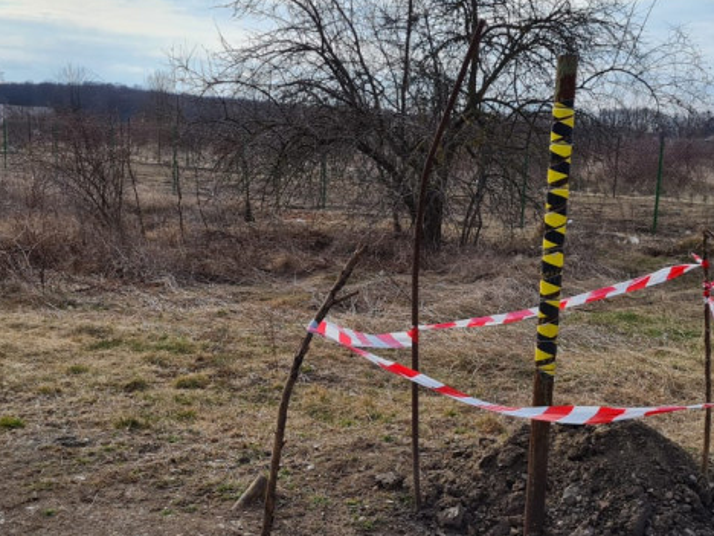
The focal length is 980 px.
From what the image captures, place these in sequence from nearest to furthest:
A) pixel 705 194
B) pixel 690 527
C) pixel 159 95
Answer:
pixel 690 527, pixel 159 95, pixel 705 194

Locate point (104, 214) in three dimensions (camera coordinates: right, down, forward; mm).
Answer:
(-3642, -756, 14369)

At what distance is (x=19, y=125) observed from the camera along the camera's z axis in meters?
36.2

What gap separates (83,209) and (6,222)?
116 centimetres

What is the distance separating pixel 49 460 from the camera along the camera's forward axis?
19.2 ft

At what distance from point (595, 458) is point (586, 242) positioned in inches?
505

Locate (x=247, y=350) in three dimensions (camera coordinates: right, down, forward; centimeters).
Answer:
(-99, 75, 890)

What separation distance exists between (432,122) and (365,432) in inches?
386

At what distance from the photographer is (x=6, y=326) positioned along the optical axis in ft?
32.0

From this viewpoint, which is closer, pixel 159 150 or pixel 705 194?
pixel 705 194

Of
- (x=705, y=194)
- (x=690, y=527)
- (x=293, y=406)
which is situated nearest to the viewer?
(x=690, y=527)

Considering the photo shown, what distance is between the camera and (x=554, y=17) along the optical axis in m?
15.0

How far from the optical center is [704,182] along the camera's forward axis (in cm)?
3261

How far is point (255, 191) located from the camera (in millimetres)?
16271

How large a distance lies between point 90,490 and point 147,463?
18.4 inches

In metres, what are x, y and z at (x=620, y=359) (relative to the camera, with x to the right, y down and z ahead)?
(2.37, 0.83, 8.78)

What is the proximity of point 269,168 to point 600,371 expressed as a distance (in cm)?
874

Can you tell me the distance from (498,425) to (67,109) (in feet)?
48.6

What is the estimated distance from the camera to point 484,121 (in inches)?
591

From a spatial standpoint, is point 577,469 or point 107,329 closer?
point 577,469

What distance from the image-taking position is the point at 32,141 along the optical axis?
25.0 metres

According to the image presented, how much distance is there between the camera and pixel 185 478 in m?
5.53

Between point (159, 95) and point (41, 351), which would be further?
point (159, 95)
